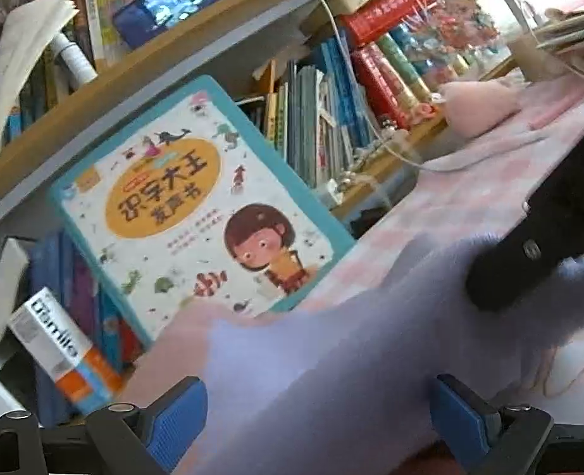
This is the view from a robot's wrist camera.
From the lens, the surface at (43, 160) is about fifty-four centimetres away.
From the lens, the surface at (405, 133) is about sixty-two centimetres away.
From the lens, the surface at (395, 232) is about forty-eight centimetres away.
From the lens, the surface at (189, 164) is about fifty-two centimetres away.
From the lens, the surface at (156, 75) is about fifty-nine centimetres away.
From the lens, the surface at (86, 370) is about forty-seven centimetres away.
